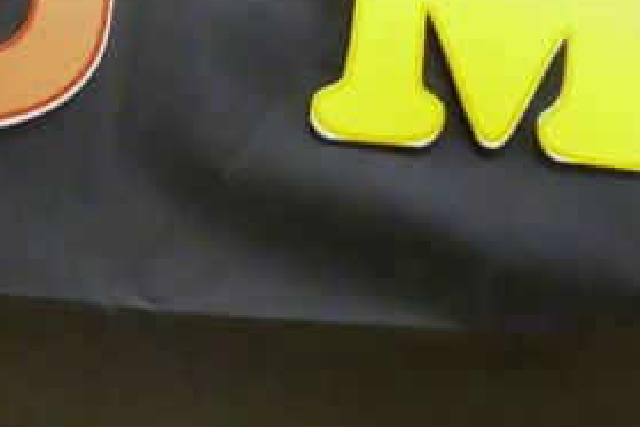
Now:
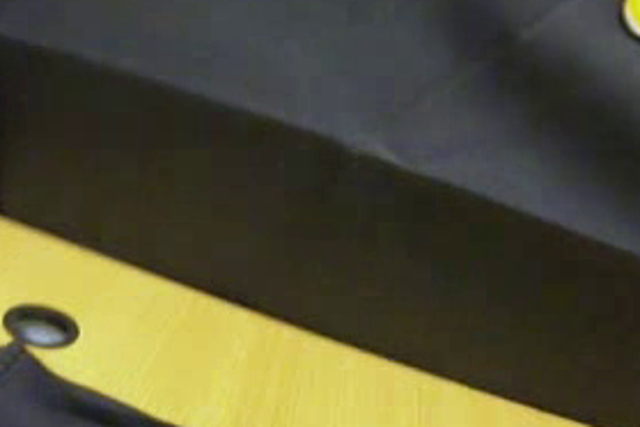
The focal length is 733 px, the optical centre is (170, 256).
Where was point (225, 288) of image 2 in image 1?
out of view
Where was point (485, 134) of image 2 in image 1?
[219, 262]
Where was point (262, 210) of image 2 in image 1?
[61, 367]
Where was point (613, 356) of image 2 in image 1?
[412, 409]
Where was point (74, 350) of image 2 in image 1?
out of view
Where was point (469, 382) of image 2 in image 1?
out of view
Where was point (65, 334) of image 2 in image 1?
out of view
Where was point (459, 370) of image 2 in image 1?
out of view
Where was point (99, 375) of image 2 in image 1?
out of view
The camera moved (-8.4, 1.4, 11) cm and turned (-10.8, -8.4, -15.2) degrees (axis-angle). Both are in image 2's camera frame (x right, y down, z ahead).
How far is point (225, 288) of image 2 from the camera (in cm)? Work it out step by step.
Match in image 1: out of view, so can't triangulate
Estimated depth ≈ 60.9 cm
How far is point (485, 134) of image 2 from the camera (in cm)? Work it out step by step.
Match in image 1: (219, 262)
Lens distortion: too large to triangulate
Estimated depth ≈ 48.8 cm
